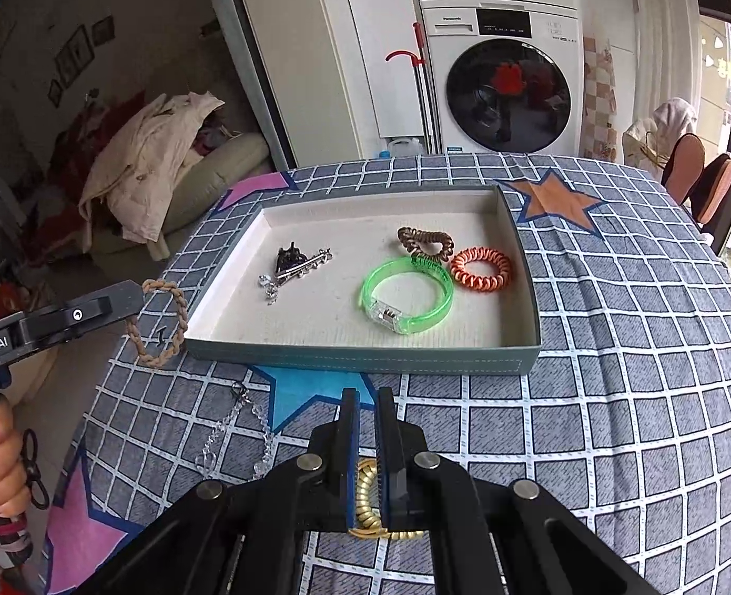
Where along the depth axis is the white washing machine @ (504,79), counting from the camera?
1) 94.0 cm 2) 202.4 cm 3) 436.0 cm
1)
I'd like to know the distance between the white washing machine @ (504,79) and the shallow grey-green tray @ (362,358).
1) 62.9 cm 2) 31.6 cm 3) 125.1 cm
3)
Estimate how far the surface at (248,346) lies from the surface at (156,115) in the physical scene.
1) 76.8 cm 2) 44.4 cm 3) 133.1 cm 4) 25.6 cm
3)
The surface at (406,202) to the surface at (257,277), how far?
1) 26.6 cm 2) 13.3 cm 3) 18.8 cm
3)
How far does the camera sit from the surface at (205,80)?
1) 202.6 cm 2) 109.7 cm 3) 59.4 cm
2)
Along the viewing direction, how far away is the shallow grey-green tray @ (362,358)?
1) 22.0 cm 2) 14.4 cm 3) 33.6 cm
1)
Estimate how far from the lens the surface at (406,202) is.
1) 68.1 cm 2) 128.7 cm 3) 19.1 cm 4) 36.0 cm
4)
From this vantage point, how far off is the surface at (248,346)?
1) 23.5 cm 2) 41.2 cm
1)
